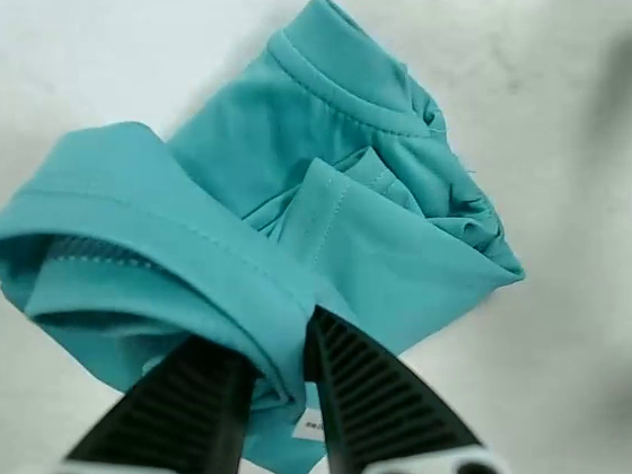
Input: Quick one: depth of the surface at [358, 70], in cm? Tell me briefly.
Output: The surface at [358, 70] is at a depth of 17.0 cm.
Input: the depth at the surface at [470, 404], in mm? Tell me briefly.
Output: The surface at [470, 404] lies at roughly 238 mm from the camera.
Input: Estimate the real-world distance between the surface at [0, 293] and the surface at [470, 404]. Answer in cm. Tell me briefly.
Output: The distance from the surface at [0, 293] to the surface at [470, 404] is 21.8 cm.
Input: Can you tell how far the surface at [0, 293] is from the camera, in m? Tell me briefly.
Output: Relative to the camera, the surface at [0, 293] sits at a depth of 0.228 m.
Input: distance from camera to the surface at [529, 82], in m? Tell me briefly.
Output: The z-distance from the camera to the surface at [529, 82] is 0.190 m.
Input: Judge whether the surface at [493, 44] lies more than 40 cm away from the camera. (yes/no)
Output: No.
